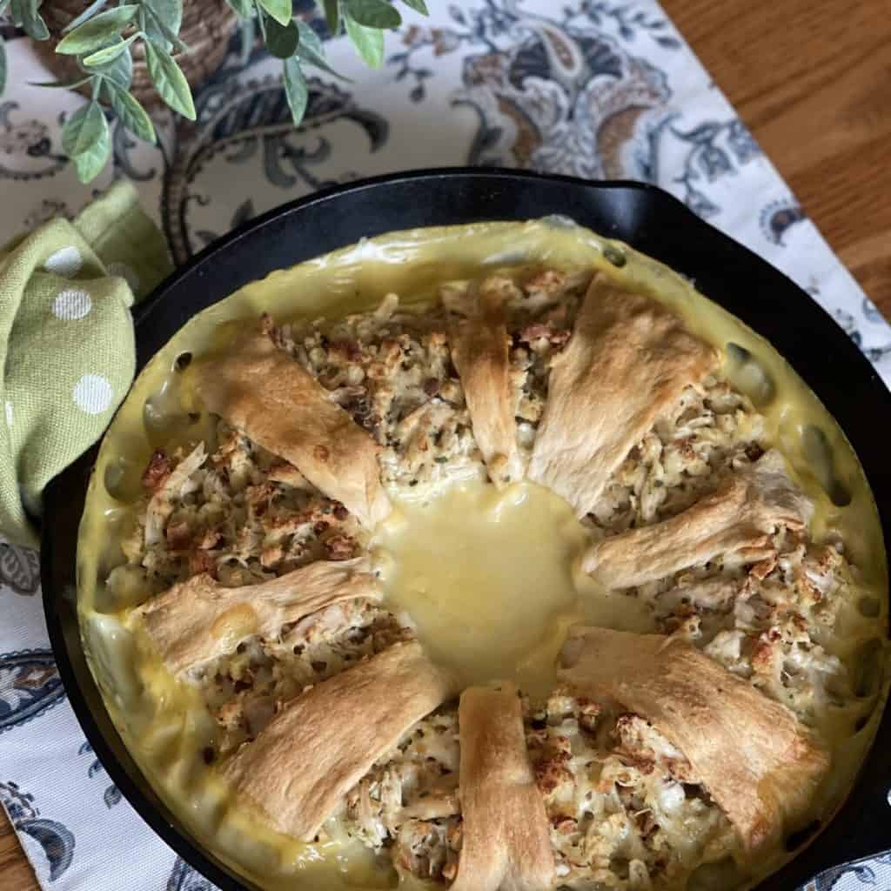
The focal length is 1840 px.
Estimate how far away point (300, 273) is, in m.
0.77
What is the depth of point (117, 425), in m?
0.73
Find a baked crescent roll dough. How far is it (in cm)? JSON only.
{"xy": [705, 722], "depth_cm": 67.6}
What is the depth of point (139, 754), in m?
0.70
